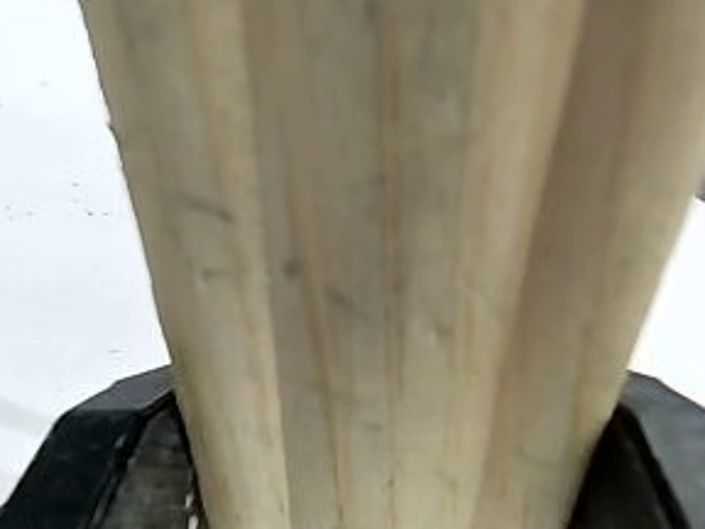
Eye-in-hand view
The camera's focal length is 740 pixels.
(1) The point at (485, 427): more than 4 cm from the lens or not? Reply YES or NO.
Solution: YES
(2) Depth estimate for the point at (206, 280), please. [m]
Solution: Relative to the camera, the point at (206, 280) sits at a depth of 0.063 m.
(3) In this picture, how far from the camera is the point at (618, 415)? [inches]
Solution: In this image, the depth of the point at (618, 415) is roughly 2.8 in.
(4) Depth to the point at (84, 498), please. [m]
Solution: The depth of the point at (84, 498) is 0.063 m.
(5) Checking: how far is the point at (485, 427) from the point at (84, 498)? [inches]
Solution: The real-world distance between the point at (485, 427) and the point at (84, 498) is approximately 1.4 in.
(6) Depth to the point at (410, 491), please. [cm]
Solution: Seen from the camera, the point at (410, 491) lies at a depth of 7.6 cm.
